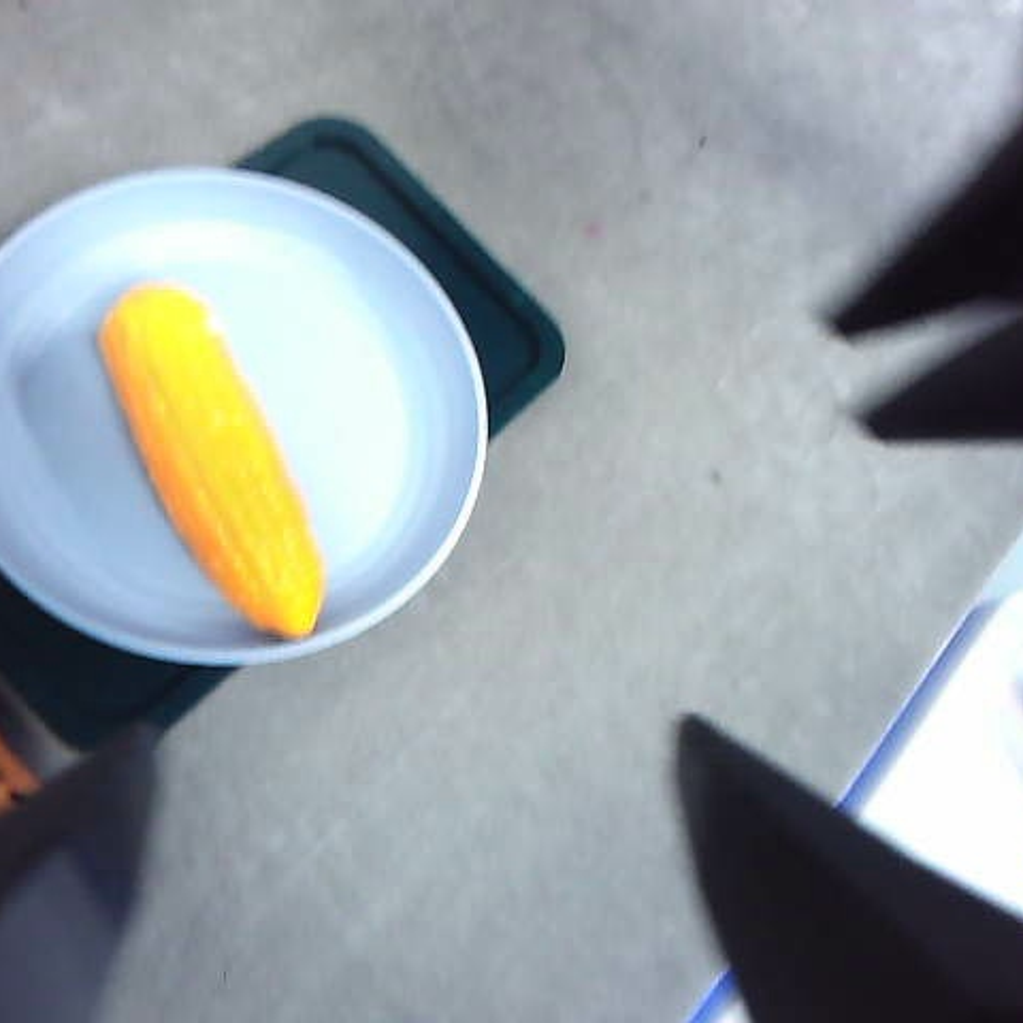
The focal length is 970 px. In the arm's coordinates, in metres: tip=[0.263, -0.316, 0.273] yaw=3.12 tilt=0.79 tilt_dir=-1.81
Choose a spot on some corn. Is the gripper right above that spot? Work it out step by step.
Corn: at (214, 461)
Going straight down, the gripper lands at: (279, 865)
Gap right in the image ≈ -0.034 m
Gap up in the image ≈ 0.134 m
Image right, in the arm's axes = (cos(yaw), sin(yaw)) = (cos(3.12), sin(3.12)) = (-1.000, 0.022)
Image up, in the arm's axes = (-sin(yaw), cos(yaw)) = (-0.022, -1.000)
Move = gap right * image right + gap up * image up = -0.034 * (-1.000, 0.022) + 0.134 * (-0.022, -1.000) = (0.031, -0.135) m
Goal = tip + move = (0.263, -0.316) + (0.031, -0.135) = (0.294, -0.451) m
Distance to move = sqrt(0.031^2 + (-0.135)^2) = 0.139 m
Lined up (within 0.02 m)? 0.139 >= 0.02, so no
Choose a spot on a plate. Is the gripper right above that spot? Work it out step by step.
Plate: at (384, 344)
Going straight down, the gripper lands at: (279, 865)
Gap right in the image ≈ 0.032 m
Gap up in the image ≈ 0.209 m
Image right, in the arm's axes = (cos(yaw), sin(yaw)) = (cos(3.12), sin(3.12)) = (-1.000, 0.022)
Image up, in the arm's axes = (-sin(yaw), cos(yaw)) = (-0.022, -1.000)
Move = gap right * image right + gap up * image up = 0.032 * (-1.000, 0.022) + 0.209 * (-0.022, -1.000) = (-0.037, -0.208) m
Goal = tip + move = (0.263, -0.316) + (-0.037, -0.208) = (0.226, -0.524) m
Distance to move = sqrt((-0.037)^2 + (-0.208)^2) = 0.211 m
Lined up (within 0.02 m)? 0.211 >= 0.02, so no
